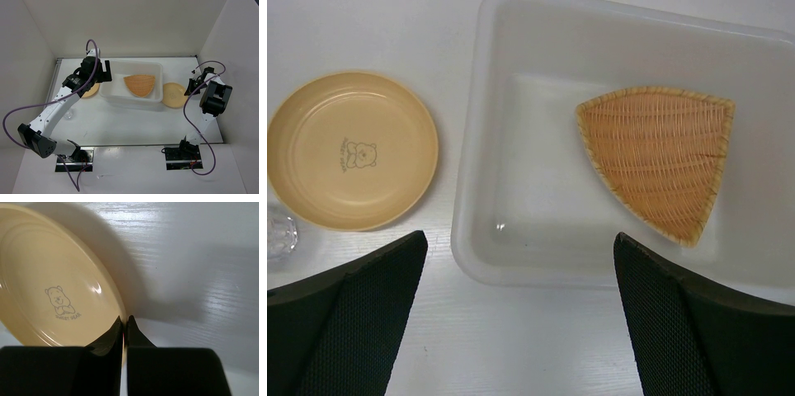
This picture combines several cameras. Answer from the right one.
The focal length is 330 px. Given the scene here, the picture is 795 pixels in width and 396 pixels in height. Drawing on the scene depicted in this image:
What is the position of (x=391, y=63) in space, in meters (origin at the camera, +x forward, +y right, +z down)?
(0.428, -0.186, -0.184)

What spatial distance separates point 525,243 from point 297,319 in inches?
14.12

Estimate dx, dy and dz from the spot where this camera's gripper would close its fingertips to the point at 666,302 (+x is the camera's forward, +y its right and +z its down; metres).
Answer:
(-0.060, 0.044, 0.011)

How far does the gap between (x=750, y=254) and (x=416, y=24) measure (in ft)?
1.765

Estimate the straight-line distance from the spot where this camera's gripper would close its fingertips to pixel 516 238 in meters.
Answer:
0.275

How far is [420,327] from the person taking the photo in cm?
39.2

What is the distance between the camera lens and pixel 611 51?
1.327 feet

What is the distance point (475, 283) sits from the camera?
0.408 meters

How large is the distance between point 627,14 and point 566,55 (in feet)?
0.289

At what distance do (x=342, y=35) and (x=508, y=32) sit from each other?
233mm

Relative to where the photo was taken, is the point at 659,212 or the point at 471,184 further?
the point at 659,212

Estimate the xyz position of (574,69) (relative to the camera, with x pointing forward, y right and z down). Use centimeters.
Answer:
(44.2, 5.9, -18.0)

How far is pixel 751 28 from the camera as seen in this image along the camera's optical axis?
1.231 ft

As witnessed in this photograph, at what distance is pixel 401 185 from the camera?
1.343 feet

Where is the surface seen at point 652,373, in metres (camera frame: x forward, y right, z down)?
(0.100, 0.038, 0.054)

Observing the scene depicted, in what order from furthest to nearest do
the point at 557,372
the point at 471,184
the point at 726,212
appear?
1. the point at 726,212
2. the point at 557,372
3. the point at 471,184

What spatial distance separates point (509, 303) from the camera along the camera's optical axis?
411mm

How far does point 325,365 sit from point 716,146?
1.594 feet

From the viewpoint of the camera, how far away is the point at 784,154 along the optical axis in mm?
383

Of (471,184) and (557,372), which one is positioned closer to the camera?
(471,184)

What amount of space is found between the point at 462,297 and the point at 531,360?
4.67 inches

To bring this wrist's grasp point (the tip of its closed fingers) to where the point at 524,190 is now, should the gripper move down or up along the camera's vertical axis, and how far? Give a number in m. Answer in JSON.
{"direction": "up", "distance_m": 0.031}

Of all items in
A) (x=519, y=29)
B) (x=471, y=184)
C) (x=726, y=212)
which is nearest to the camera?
(x=471, y=184)

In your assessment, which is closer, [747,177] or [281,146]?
[281,146]

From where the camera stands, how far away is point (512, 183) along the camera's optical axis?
0.431 metres

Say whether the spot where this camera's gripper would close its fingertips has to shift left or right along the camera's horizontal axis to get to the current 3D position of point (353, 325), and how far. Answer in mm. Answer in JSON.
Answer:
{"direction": "left", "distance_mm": 43}

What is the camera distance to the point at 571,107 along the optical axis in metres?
0.457
